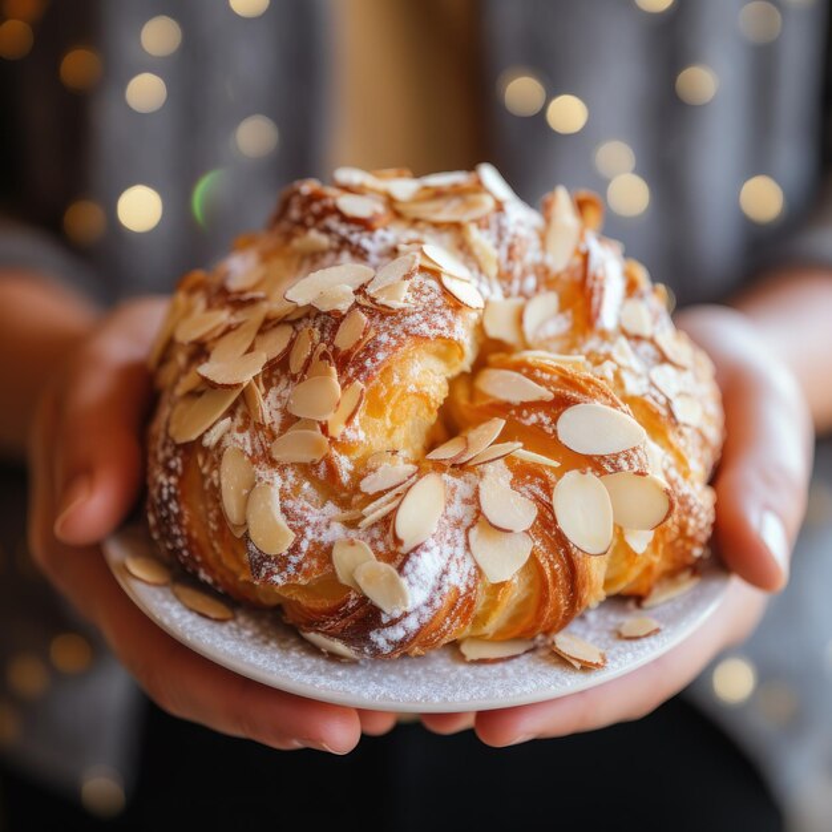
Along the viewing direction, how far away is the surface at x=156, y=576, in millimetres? 375 millimetres
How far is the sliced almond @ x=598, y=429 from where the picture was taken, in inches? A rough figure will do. 14 inches
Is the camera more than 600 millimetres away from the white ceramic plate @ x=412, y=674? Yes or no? No
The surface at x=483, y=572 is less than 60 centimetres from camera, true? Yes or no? Yes
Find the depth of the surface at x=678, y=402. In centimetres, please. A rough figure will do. 38 centimetres
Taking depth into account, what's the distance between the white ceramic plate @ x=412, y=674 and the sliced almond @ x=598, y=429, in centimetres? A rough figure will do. 8 centimetres
